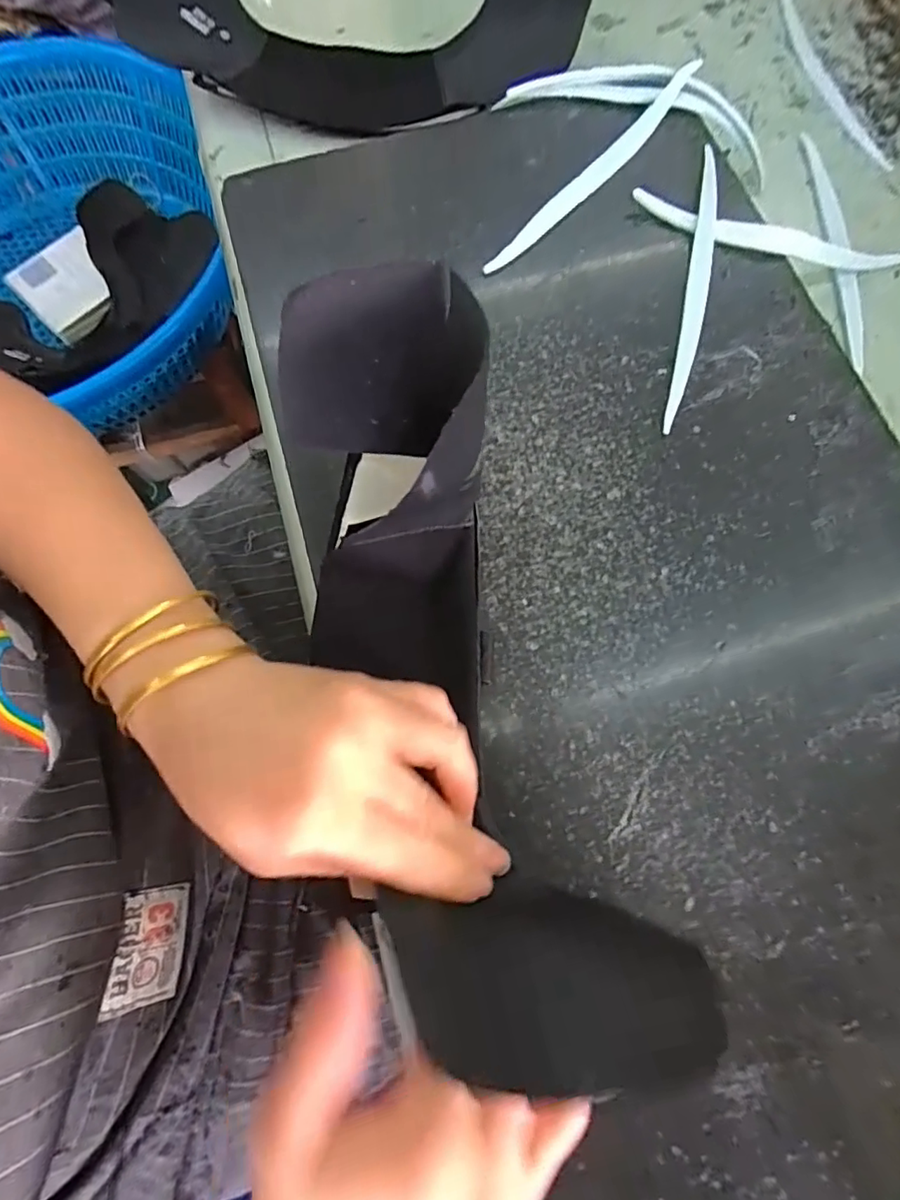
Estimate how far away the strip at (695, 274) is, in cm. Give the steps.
Edge pixels: (711, 146), (665, 435)
Actual size ≈ 16.2 cm
Apparent size = √((711 − 665)² + (435 − 146)²) = 293 px
Focal length ≈ 550 px
Distance from the camera = focal length × actual size / apparent size = 550 × 16.2 / 293 = 30.4 cm
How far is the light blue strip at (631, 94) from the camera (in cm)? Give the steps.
Edge pixels: (498, 102), (764, 174)
Actual size ≈ 18.1 cm
Apparent size = √((764 − 498)² + (174 − 102)²) = 276 px
Distance from the camera = focal length × actual size / apparent size = 550 × 18.1 / 276 = 36.1 cm
